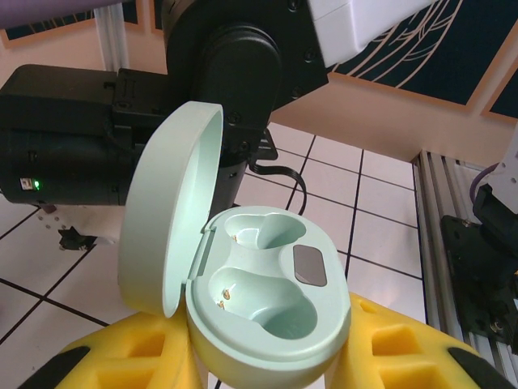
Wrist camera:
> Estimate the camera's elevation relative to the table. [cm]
32.4
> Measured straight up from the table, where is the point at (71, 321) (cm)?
0.0
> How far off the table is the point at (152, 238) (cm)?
27.6
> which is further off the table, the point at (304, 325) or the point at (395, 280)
point at (304, 325)
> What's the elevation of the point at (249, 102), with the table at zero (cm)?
26.5
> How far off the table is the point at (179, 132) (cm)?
28.6
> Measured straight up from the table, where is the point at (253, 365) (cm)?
26.0
